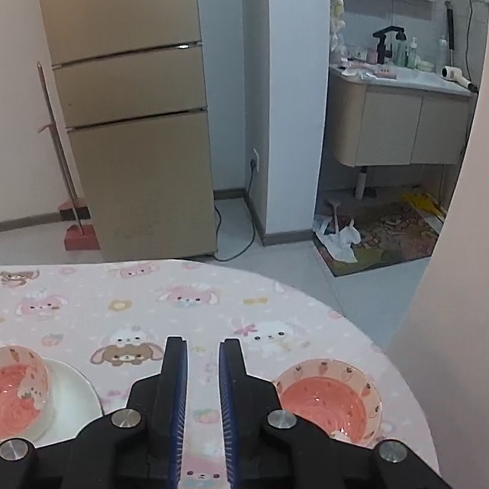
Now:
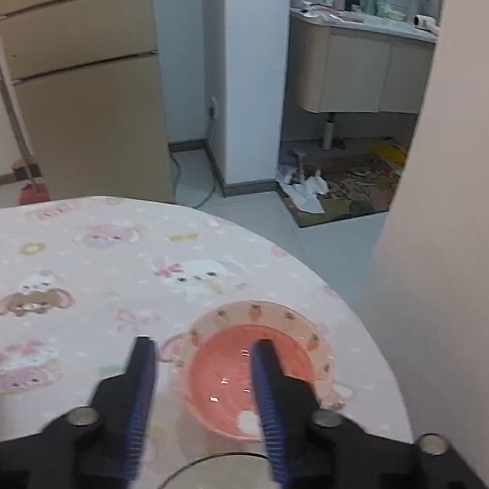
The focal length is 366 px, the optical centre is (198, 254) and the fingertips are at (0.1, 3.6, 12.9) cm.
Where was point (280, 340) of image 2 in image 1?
[339, 388]
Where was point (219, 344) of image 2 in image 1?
[294, 393]
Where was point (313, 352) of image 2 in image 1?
[365, 397]
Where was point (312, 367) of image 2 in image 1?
[364, 409]
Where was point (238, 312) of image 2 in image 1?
[310, 368]
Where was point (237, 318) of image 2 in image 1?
[309, 372]
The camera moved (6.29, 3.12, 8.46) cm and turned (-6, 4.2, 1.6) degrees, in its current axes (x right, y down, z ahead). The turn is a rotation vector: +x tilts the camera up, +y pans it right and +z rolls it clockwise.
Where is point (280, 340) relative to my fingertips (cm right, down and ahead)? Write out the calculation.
Match in image 1: (339, 388)
Lens distortion: too large to triangulate
Depth by eye: about 30.7 cm
Right of the camera: about 7.2 cm
Down from the camera: about 7.5 cm
Offset = (right, down, depth) - fingertips = (7.2, 7.5, 30.7) - (0.1, 3.6, 12.9) = (7.1, 3.9, 17.8) cm
If I closed now, would that point be between the fingertips? no
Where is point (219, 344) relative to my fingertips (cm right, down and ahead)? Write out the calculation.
Match in image 1: (294, 393)
Lens distortion: too large to triangulate
Depth by eye: about 30.8 cm
Right of the camera: about 1.8 cm
Down from the camera: about 7.8 cm
Offset = (right, down, depth) - fingertips = (1.8, 7.8, 30.8) - (0.1, 3.6, 12.9) = (1.7, 4.2, 17.9) cm
If I closed now, would that point be between the fingertips? no
